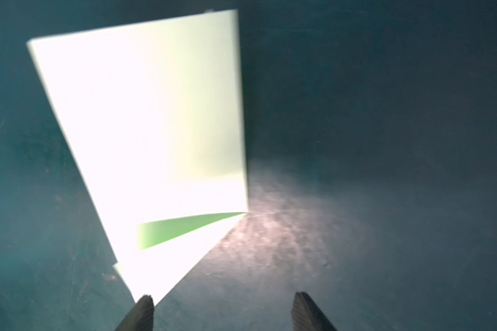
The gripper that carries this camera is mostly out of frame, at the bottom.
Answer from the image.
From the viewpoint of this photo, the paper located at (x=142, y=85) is 11.7 cm away.
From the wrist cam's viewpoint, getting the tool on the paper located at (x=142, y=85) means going up.
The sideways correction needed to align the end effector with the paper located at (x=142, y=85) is 3.5 cm to the left.
